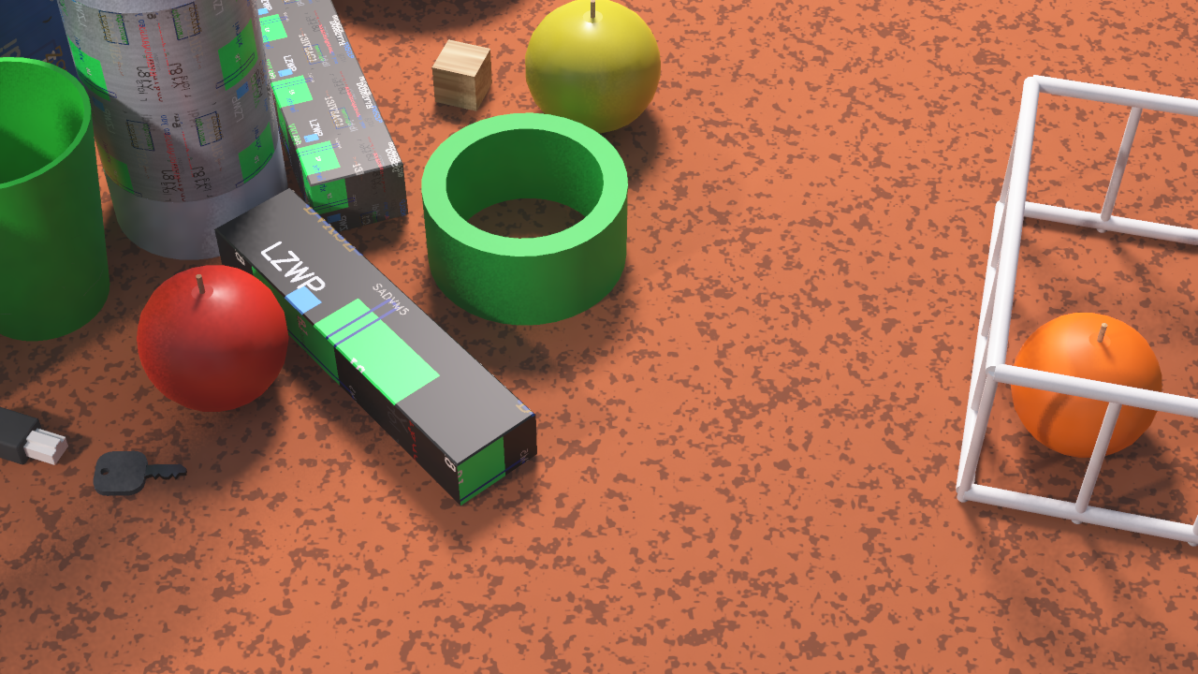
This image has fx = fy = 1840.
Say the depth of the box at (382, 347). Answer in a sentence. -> Measured from the camera, the box at (382, 347) is 84.0 centimeters away.
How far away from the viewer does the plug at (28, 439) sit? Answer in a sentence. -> The range from the camera to the plug at (28, 439) is 82.7 centimeters.
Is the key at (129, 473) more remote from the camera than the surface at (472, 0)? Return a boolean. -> False
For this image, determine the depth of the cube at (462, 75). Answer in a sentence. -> In this image, the depth of the cube at (462, 75) is roughly 97.5 centimeters.
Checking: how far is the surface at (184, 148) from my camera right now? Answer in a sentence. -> Measured from the camera, the surface at (184, 148) is 86.2 centimeters away.
